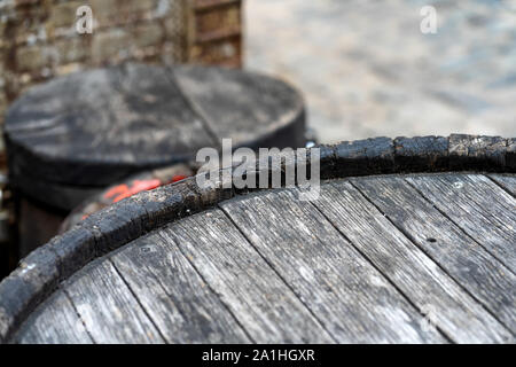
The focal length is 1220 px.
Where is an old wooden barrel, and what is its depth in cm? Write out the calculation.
Pixel: (133, 131)
Edges: (9, 163), (294, 90)
Span in pixels = √((294 - 9)² + (163 - 90)²) = 294 px
Physical span ≈ 54.0 cm
Distance from the camera = focal length × physical span / span in pixels = 1220 × 54.0 / 294 = 224.1 cm
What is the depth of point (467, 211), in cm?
139.8
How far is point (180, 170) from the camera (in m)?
2.025
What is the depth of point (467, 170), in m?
1.469
